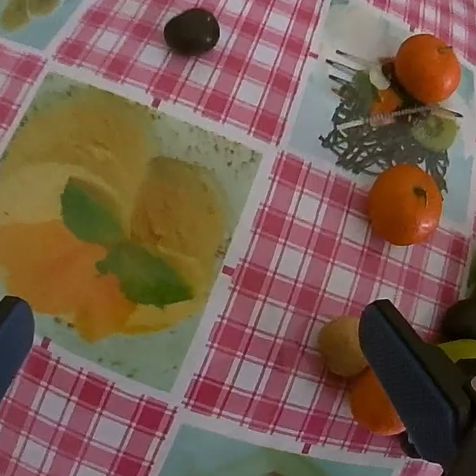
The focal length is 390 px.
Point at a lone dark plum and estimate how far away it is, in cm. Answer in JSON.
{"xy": [191, 29], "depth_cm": 17.9}
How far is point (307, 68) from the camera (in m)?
0.20
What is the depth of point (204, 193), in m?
0.17
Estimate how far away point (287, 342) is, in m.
0.16
